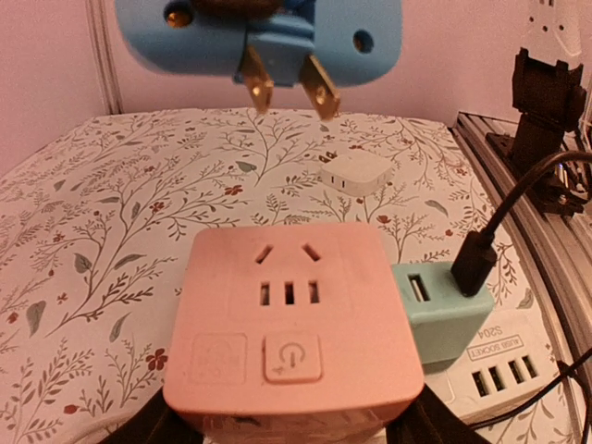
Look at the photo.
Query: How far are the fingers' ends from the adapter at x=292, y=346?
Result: Around 0.033 metres to the adapter at x=292, y=346.
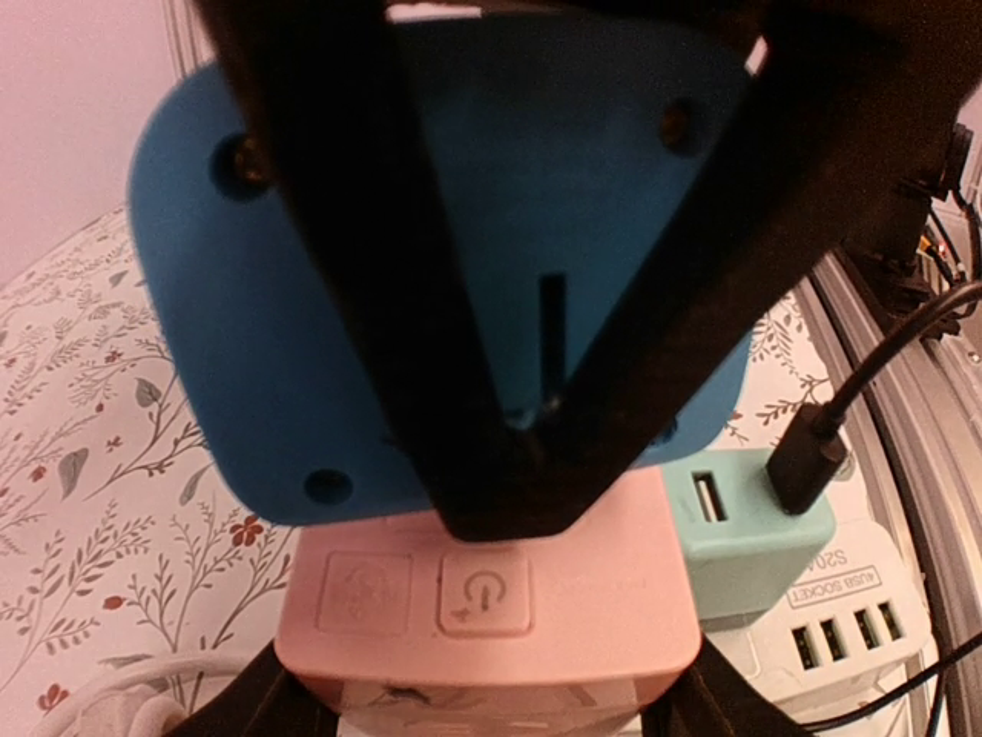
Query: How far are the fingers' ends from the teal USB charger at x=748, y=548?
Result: Around 0.051 metres to the teal USB charger at x=748, y=548.
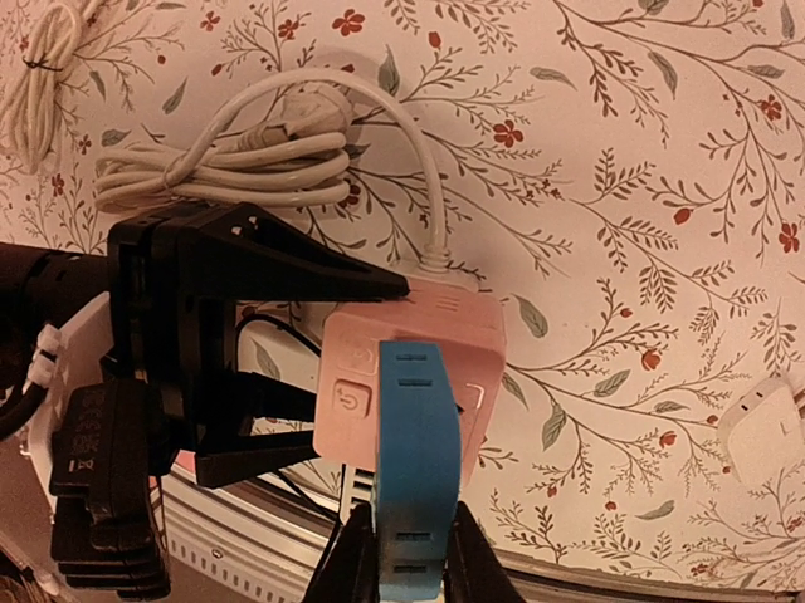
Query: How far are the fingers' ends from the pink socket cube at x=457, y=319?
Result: Around 0.071 metres to the pink socket cube at x=457, y=319.
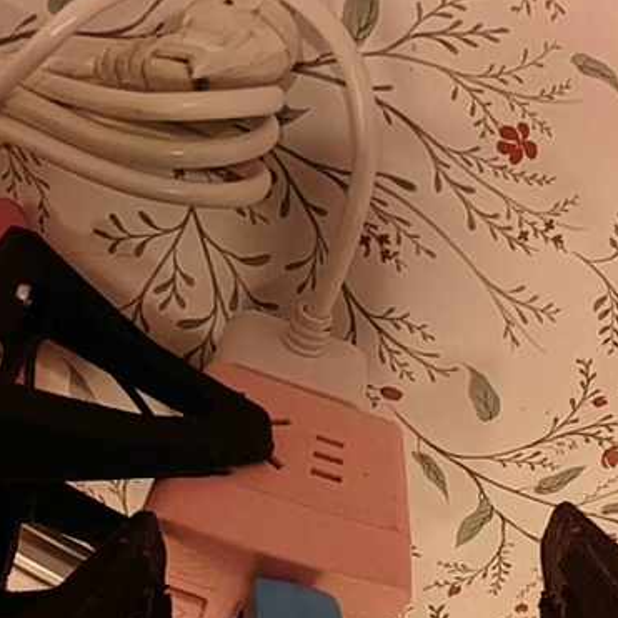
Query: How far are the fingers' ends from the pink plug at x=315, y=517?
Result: Around 0.022 metres to the pink plug at x=315, y=517.
